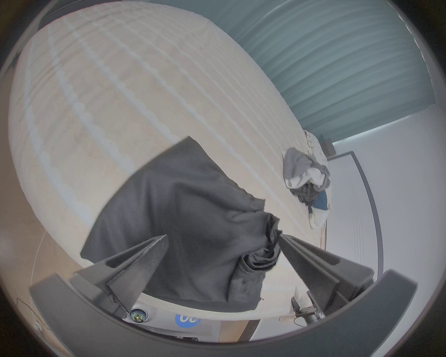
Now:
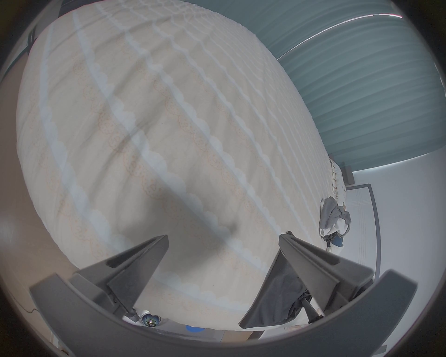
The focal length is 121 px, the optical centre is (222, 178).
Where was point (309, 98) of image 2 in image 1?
[274, 73]
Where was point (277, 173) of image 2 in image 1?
[170, 82]
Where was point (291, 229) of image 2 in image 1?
[197, 141]
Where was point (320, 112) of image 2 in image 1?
[287, 85]
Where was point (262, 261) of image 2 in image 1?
[121, 153]
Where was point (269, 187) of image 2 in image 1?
[151, 88]
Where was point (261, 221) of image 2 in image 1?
[127, 109]
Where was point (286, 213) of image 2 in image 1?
[184, 118]
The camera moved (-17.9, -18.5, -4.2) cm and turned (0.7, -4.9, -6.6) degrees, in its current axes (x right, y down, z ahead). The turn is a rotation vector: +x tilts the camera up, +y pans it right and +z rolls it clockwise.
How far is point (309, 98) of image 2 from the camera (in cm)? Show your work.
In image 1: (274, 73)
Lens distortion: too large to triangulate
Depth by eye ≈ 99.9 cm
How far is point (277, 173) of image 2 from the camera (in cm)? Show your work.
In image 1: (170, 82)
Lens distortion: too large to triangulate
Depth by eye ≈ 24.0 cm
